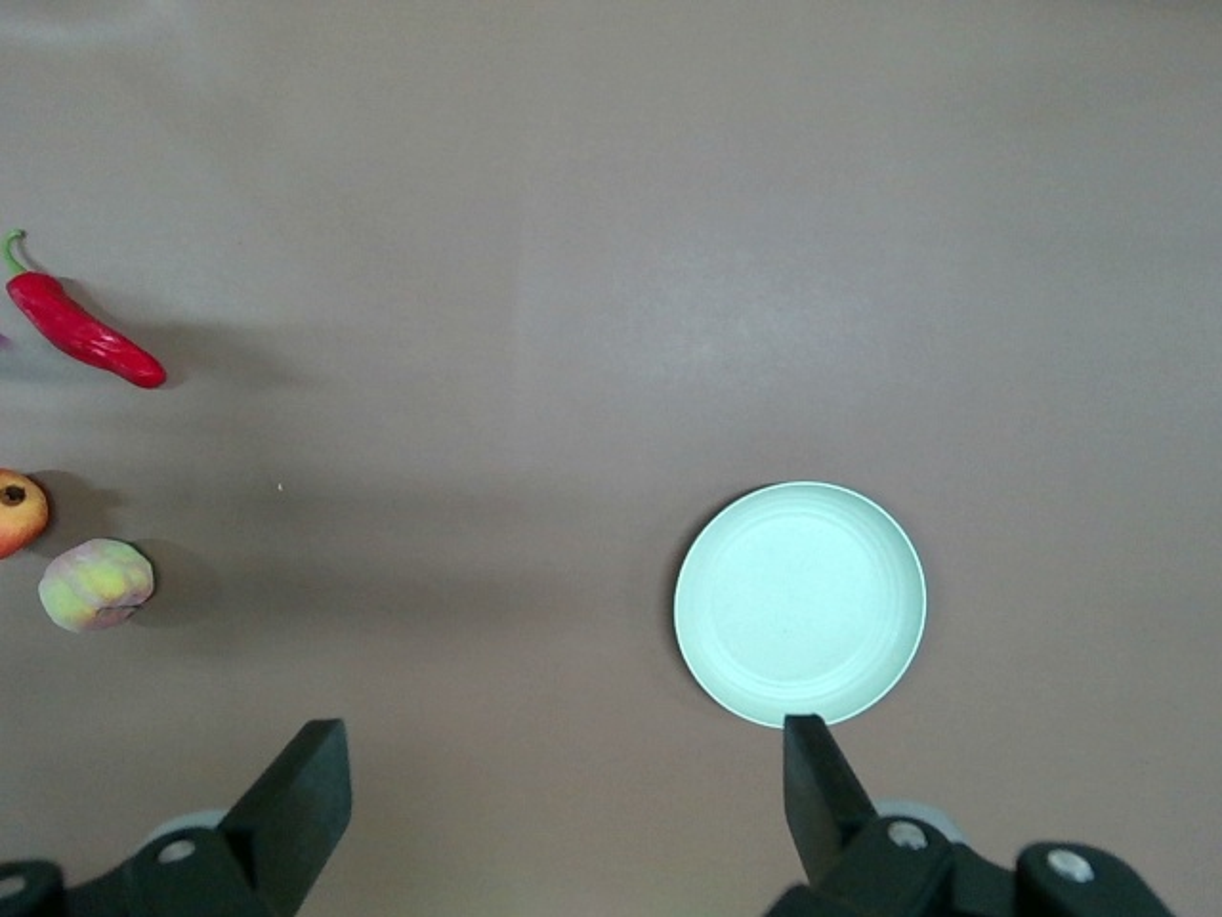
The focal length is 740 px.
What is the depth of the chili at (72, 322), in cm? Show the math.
Physical size ~ 3.6 cm
Edge pixels: (52, 343), (84, 310)
Size in the image = sqrt((84 - 52)**2 + (343 - 310)**2) = 46 px
Depth = focal length * physical size / size in the image = 740 * 3.6 / 46 = 57.9 cm
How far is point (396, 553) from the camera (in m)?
0.666
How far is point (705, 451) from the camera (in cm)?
66.1
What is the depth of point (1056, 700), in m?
0.684
